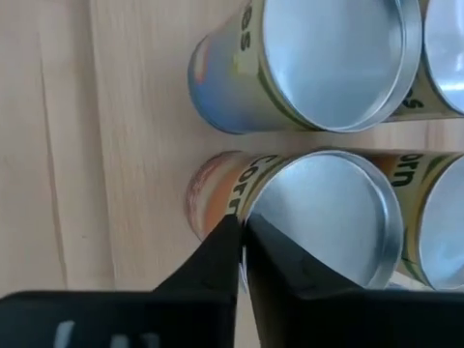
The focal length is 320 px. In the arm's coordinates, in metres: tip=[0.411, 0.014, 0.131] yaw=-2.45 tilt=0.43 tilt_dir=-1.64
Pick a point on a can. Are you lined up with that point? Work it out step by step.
Can: at (305, 66)
Where the gripper would land: (197, 206)
Error right in the picture ≈ 0.022 m
Error up in the picture ≈ 0.057 m
Picture right, in the arm's axes = (cos(yaw), sin(yaw)) = (cos(-2.45), sin(-2.45)) = (-0.770, -0.638)
Picture up, in the arm's axes = (-sin(yaw), cos(yaw)) = (0.638, -0.770)
Move = error right · picture right + error up · picture up = 0.022 · (-0.770, -0.638) + 0.057 · (0.638, -0.770) = (0.019, -0.058) m
Target = tip + move = (0.411, 0.014) + (0.019, -0.058) = (0.430, -0.044) m
Distance to move = √(0.019² + (-0.058)²) = 0.061 m
Lined up (within 0.02 m)? 0.061 ≥ 0.02, so no
